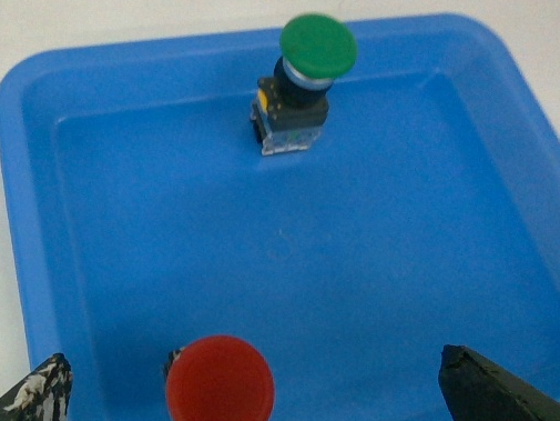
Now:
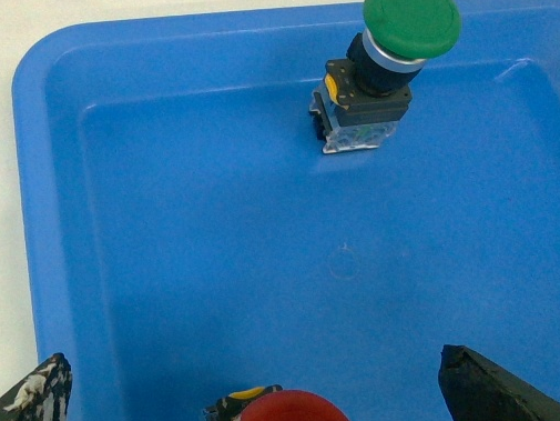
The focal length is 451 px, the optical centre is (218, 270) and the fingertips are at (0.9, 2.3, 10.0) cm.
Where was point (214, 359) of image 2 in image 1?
[174, 335]
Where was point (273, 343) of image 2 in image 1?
[222, 316]
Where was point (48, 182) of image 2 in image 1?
[28, 187]
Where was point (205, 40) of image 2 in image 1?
[159, 61]
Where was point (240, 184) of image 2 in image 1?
[193, 184]
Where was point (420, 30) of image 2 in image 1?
[324, 56]
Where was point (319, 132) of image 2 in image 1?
[258, 136]
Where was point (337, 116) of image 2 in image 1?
[270, 123]
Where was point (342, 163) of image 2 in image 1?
[278, 163]
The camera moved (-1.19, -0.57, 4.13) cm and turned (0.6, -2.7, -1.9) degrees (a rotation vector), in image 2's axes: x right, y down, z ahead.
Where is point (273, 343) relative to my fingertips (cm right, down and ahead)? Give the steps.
In image 1: (222, 316)
Lens distortion: small
With the camera's turn undone = (222, 316) rotated by (-0.6, 2.7, 1.9) degrees = (242, 321)
Disparity in x = 242 - 273 = -31 px
Pixels from centre = 242 - 218 = 24 px
Depth = (focal length · move right - pixels from centre · move ahead) / disparity = (451 · (-1.19) - 24 · 4.13) / (-31) = (-536.69 - 99.12) / (-31) = -635.81 / (-31) = 20.5 cm
Right of the camera = (x - centre x) · depth / focal length = (273 - 218) · 20.5 / 451 = 2.5 cm
Down from the camera = (y - centre y) · depth / focal length = (343 - 270) · 20.5 / 451 = 3.3 cm
From the fingertips = (right, down, depth) - fingertips = (2.5, 3.3, 20.5) - (0.9, 2.3, 10.0) = (1.6, 1.0, 10.5) cm
Between the fingers? no
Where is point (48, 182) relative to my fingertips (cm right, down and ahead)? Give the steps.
In image 1: (28, 187)
Lens distortion: small
With the camera's turn undone = (28, 187) rotated by (-0.6, 2.7, 1.9) degrees = (56, 188)
Disparity in x = 56 - 48 = 8 px, too small to triangulate
Estimated depth ≈ 17.9 cm
Right of the camera = (x - centre x) · depth / focal length = (48 - 218) · 17.9 / 451 = -6.7 cm
Down from the camera = (y - centre y) · depth / focal length = (182 - 270) · 17.9 / 451 = -3.5 cm
From the fingertips = (right, down, depth) - fingertips = (-6.7, -3.5, 17.9) - (0.9, 2.3, 10.0) = (-7.6, -5.8, 7.9) cm
Between the fingers? no
